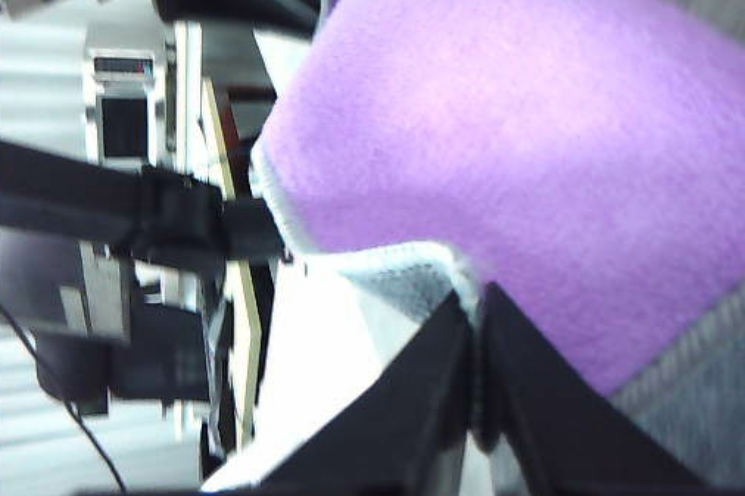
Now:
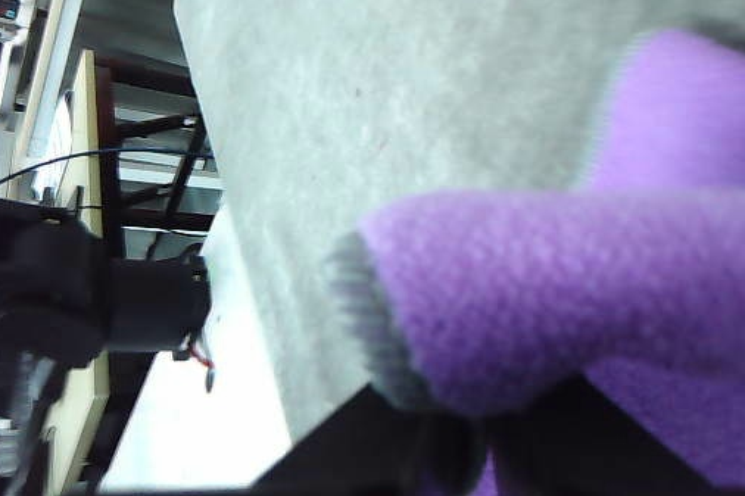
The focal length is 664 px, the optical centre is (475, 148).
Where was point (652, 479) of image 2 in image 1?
on the gripper
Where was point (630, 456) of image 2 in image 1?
on the gripper
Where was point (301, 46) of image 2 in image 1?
hidden
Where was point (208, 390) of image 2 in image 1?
[305, 278]
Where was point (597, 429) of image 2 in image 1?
on the gripper
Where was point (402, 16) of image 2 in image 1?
out of view
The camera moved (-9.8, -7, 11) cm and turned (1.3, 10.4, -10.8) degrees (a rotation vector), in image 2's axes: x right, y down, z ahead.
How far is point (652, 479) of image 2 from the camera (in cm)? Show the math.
In image 1: it moves with the camera, so can't triangulate
Depth ≈ 6.7 cm
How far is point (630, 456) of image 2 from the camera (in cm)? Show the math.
In image 1: it moves with the camera, so can't triangulate
Depth ≈ 7.1 cm
